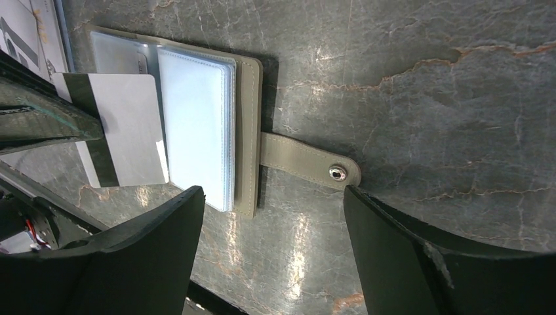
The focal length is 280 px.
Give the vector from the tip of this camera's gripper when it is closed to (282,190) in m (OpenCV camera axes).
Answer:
(0.005, 0.003, 0.027)

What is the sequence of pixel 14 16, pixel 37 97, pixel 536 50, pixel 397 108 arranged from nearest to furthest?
pixel 536 50, pixel 397 108, pixel 37 97, pixel 14 16

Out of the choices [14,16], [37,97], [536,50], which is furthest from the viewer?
[14,16]

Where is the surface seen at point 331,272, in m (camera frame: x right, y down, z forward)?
(0.035, 0.073, 0.182)

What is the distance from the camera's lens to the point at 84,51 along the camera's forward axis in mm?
229

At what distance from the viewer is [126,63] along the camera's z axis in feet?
0.610

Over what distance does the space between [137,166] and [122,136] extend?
0.080 ft

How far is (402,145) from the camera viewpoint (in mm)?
130

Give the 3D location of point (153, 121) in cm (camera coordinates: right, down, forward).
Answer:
(-8.1, -2.5, 18.6)

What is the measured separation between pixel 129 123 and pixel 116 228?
0.112 m

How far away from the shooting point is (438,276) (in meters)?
0.064

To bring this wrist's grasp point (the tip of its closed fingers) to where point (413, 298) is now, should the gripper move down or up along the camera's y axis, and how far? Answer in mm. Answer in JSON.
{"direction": "down", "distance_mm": 21}

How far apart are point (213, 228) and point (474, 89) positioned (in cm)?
19.5

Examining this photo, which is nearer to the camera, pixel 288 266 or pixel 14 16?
pixel 288 266

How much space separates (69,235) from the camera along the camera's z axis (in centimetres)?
41.6

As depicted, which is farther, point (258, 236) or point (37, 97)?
point (258, 236)

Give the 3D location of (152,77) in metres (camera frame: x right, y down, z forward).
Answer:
(-0.076, -0.049, 0.172)

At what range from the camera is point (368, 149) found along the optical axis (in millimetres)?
139

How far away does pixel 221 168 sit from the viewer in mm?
175

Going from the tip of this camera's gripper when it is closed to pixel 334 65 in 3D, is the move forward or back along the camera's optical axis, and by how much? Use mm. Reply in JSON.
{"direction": "back", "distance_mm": 18}

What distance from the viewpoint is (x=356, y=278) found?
173 mm

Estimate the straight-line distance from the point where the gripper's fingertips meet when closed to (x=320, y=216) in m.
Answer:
0.038

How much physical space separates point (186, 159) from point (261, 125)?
6.1cm

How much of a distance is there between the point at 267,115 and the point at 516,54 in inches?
4.33

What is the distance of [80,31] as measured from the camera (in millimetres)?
221

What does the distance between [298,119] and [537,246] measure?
118 mm
